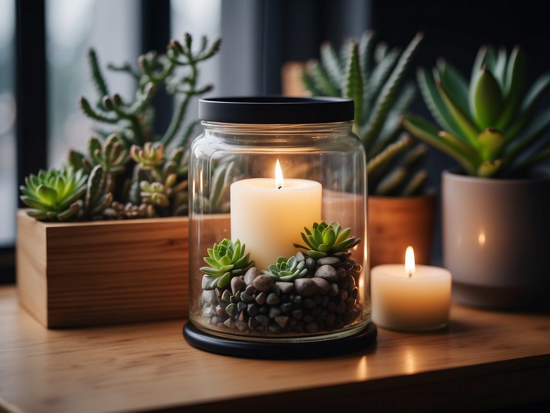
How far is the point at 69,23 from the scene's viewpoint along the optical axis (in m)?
1.15

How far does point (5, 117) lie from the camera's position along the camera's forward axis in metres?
1.37

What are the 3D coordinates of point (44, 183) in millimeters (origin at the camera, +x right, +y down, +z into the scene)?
(-276, -27, 833)

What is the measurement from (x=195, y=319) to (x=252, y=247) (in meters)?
0.11

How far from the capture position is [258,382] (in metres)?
0.65

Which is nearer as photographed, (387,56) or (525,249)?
(525,249)

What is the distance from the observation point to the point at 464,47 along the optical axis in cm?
126

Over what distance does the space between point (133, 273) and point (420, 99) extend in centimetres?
69

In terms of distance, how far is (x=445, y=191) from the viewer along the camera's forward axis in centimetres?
94

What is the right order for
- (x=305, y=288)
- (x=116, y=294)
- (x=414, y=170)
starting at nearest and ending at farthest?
(x=305, y=288)
(x=116, y=294)
(x=414, y=170)

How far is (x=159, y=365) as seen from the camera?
70cm

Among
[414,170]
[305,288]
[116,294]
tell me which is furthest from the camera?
[414,170]

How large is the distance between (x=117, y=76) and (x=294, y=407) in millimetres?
800

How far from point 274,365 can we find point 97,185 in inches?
12.4

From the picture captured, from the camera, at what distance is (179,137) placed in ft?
3.17

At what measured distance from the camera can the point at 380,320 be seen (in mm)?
843

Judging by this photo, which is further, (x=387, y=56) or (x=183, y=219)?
(x=387, y=56)

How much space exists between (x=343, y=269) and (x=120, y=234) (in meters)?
0.27

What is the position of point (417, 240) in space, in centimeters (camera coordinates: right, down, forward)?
(20, 5, 98)

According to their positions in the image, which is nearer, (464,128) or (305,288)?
(305,288)

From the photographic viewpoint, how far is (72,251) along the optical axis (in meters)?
0.80

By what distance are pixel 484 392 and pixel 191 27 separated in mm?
810

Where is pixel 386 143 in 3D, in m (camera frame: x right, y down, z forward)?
(0.16, -0.09, 1.03)
